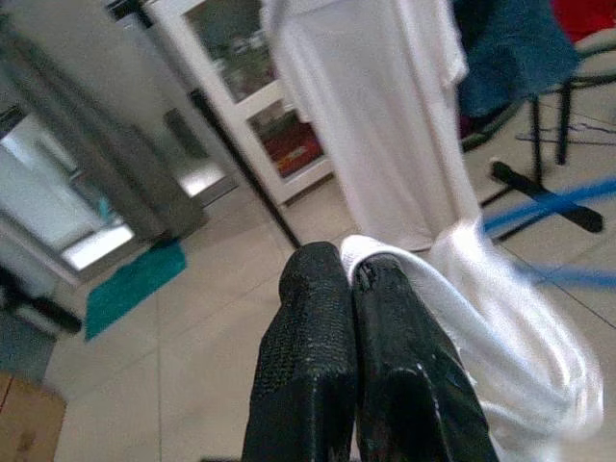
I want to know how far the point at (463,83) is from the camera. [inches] Depth: 32.3 in.
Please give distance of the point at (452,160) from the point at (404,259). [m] Looks like 0.798 m.
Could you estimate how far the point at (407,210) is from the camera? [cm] 101.4 cm or so.
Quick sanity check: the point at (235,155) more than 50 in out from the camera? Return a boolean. false
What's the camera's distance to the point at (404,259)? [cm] Somewhere near 8.9 cm.
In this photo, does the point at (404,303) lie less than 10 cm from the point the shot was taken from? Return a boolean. true
